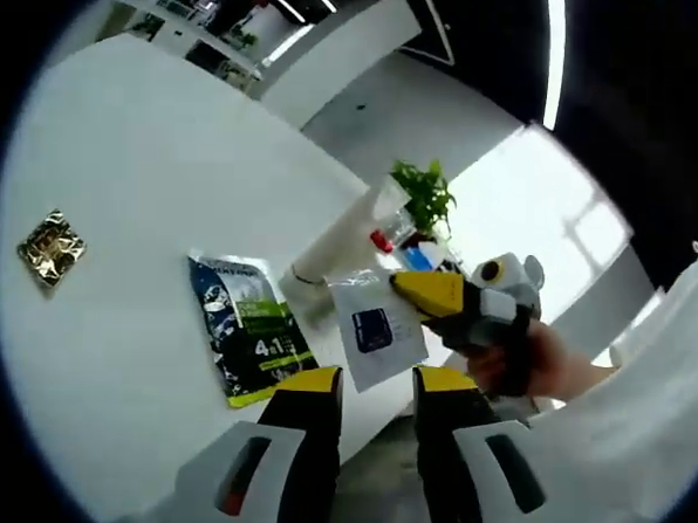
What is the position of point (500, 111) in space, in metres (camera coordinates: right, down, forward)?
(1.697, -1.747, 2.073)

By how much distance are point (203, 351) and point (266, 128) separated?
0.775m

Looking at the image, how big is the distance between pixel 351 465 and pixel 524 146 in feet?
9.599

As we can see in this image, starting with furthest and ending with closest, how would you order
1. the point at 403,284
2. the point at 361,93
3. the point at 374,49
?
the point at 361,93 > the point at 374,49 > the point at 403,284

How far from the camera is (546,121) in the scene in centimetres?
157.1

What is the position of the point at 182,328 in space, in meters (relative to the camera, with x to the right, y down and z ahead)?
(-0.140, 0.054, 0.167)

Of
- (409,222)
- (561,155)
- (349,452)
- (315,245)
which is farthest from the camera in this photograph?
(561,155)

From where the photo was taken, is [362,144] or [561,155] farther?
[362,144]

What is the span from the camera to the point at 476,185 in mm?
2209

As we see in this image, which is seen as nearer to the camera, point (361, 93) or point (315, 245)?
point (315, 245)

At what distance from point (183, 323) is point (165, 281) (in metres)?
0.043

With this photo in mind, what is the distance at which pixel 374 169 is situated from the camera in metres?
2.746

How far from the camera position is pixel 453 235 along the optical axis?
2.295 metres

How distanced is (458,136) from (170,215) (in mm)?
2842

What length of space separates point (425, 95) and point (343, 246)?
3.157 metres

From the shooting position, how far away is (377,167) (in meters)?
2.728

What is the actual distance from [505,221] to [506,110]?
4.586 feet

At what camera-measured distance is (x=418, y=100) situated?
8.269ft

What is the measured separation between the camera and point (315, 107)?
8.222 ft

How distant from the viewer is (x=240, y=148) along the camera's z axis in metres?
0.471

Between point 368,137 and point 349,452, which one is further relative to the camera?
point 368,137

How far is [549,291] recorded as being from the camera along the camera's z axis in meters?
1.766

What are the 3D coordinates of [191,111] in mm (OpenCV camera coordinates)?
(-350, -320, 383)
